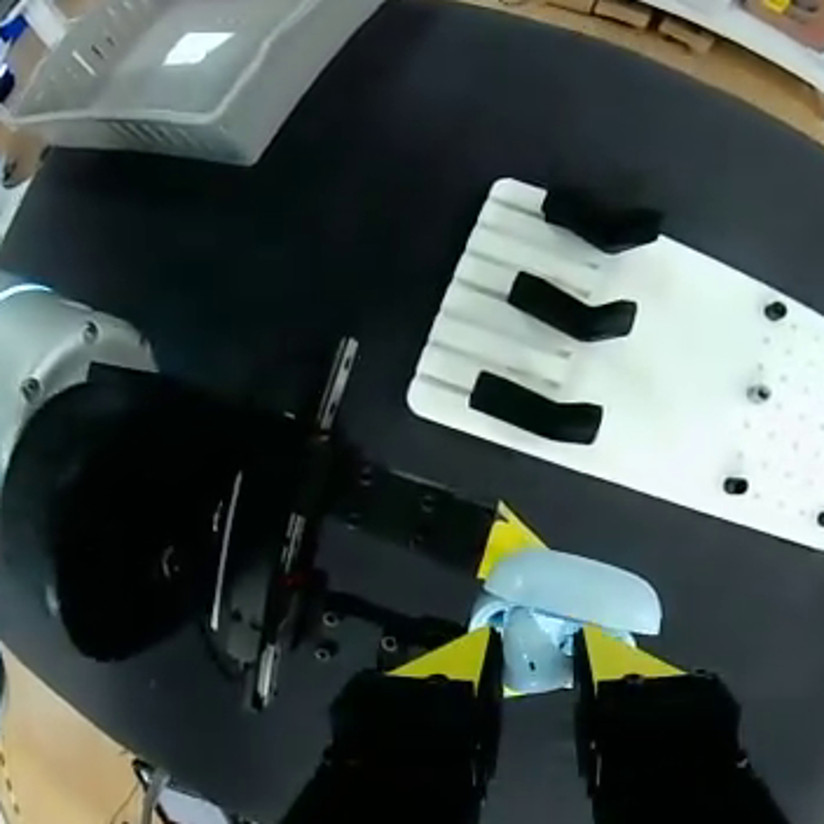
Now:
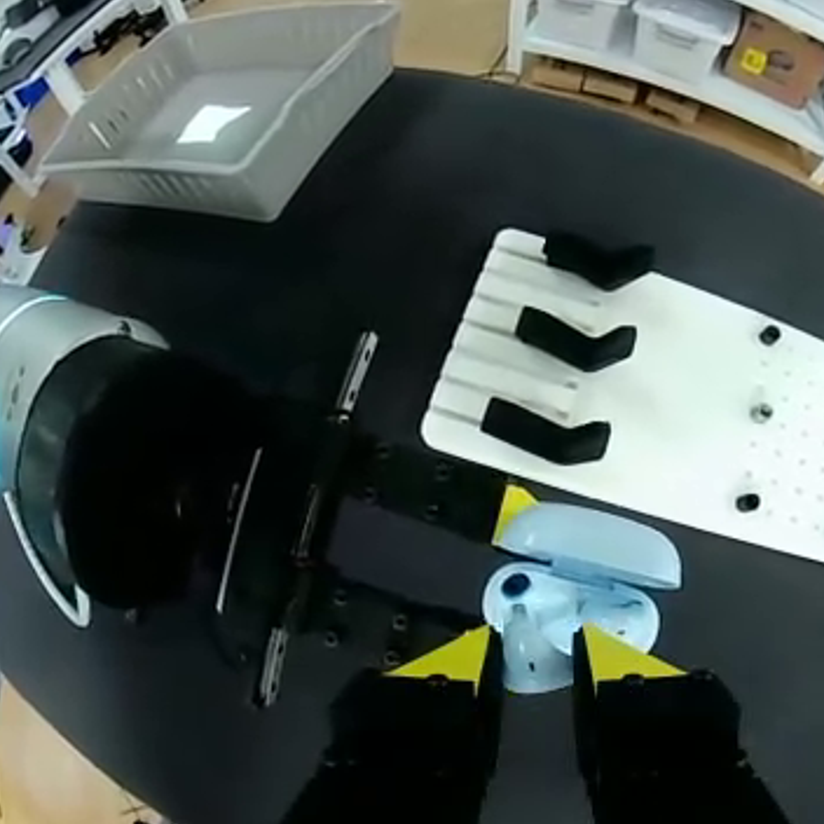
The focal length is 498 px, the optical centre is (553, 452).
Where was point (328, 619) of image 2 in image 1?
[320, 638]
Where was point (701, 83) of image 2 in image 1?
[719, 14]
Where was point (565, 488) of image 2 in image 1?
[555, 462]
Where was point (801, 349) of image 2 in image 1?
[806, 328]
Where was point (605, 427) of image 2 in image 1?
[597, 410]
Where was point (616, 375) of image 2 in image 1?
[613, 348]
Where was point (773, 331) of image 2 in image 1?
[779, 307]
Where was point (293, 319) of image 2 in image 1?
[273, 275]
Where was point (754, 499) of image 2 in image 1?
[743, 483]
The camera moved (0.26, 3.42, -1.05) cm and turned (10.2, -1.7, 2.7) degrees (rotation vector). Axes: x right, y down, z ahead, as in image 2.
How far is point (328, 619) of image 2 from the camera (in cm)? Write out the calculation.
Same point in image 1: (320, 638)
Lens distortion: too large to triangulate
Depth by eye ≈ 13.5 cm
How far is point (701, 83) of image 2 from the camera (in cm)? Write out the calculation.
Same point in image 1: (719, 14)
Lens distortion: too large to triangulate
Depth by eye ≈ 121.4 cm
